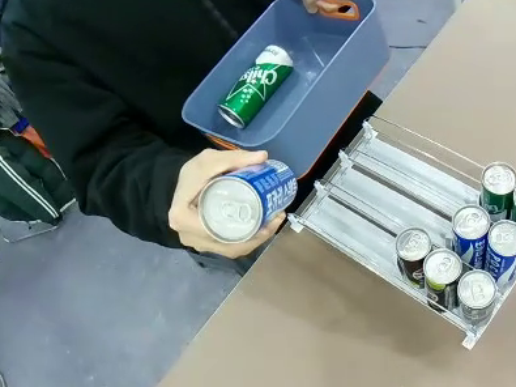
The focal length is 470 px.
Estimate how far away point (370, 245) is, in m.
0.774
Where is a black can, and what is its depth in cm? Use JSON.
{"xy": [413, 243], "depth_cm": 62.3}
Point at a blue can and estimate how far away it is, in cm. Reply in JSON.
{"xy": [506, 239], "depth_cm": 55.5}
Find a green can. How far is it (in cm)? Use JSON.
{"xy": [261, 80], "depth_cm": 65.7}
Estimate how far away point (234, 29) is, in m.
0.703
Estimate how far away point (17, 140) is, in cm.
199.2
